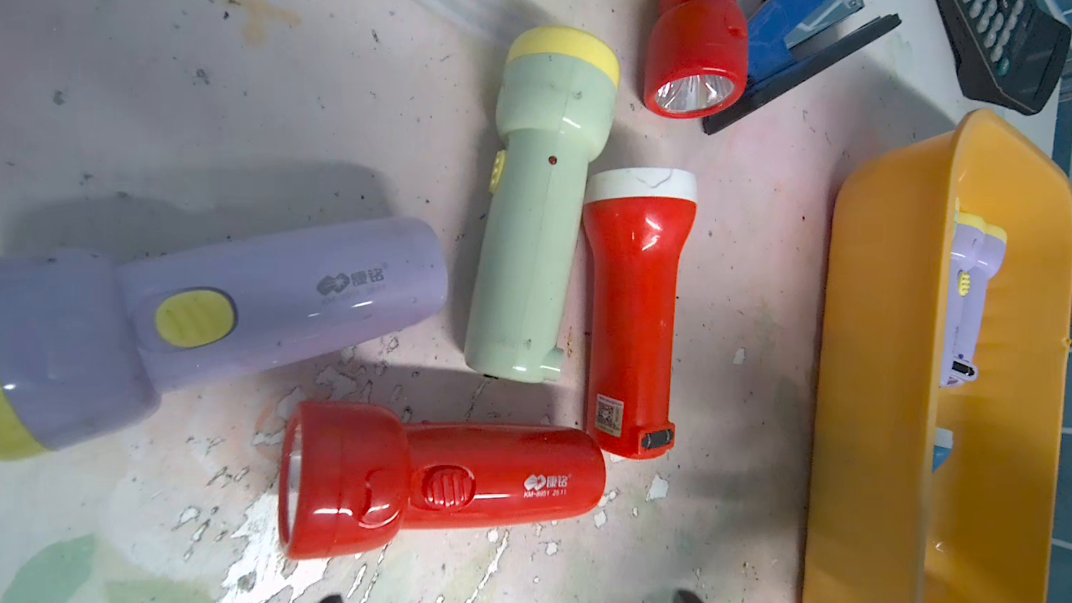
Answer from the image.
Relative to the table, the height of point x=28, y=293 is 4.0 cm.
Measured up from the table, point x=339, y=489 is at 4.4 cm.
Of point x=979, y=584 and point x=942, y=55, point x=942, y=55 is lower.
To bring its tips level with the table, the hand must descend 10.2 cm.
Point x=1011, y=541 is 5.2 cm above the table.
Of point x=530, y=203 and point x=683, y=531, point x=530, y=203 is higher.
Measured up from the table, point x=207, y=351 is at 3.8 cm.
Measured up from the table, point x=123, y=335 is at 4.1 cm.
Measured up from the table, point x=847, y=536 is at 3.5 cm.
